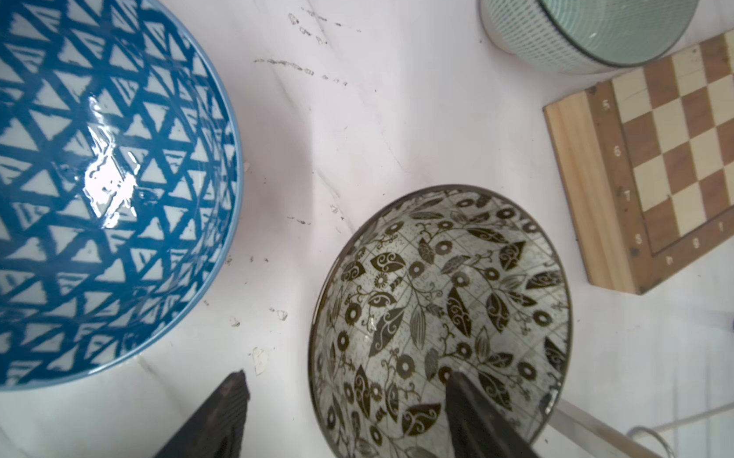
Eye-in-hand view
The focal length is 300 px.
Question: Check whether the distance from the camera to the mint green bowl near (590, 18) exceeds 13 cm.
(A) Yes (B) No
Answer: A

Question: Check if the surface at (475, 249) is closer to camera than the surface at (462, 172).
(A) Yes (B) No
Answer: A

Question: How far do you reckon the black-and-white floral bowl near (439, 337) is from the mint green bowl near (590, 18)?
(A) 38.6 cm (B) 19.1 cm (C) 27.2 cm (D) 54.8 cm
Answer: B

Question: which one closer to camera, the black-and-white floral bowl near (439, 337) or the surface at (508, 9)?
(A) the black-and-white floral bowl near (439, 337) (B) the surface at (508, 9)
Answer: B

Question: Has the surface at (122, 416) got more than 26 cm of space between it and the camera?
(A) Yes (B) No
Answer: B

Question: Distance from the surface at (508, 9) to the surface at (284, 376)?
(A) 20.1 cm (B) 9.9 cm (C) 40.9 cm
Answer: A

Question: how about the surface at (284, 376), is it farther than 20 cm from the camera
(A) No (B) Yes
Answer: A

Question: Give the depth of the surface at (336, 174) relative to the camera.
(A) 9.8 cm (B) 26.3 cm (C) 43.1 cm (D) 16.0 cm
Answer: D

